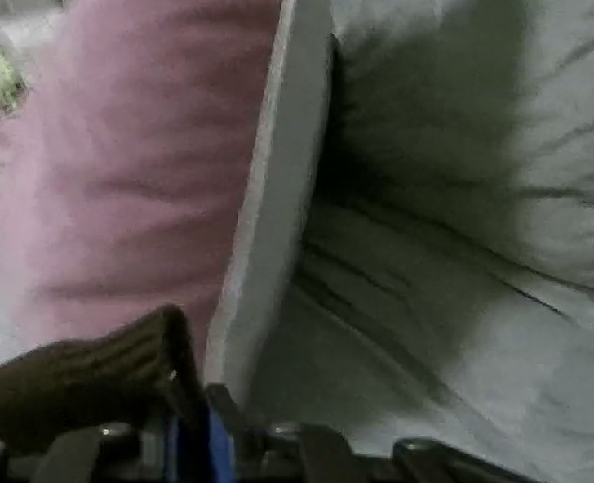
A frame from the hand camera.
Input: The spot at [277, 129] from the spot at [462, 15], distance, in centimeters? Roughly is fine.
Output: 14 centimeters
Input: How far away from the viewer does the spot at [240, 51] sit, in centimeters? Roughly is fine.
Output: 25 centimeters
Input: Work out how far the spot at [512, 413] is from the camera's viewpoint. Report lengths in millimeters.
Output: 285 millimeters
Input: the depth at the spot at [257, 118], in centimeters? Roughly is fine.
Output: 26 centimeters
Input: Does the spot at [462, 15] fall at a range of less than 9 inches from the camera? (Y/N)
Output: N
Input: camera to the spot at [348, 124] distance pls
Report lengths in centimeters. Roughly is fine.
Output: 45 centimeters
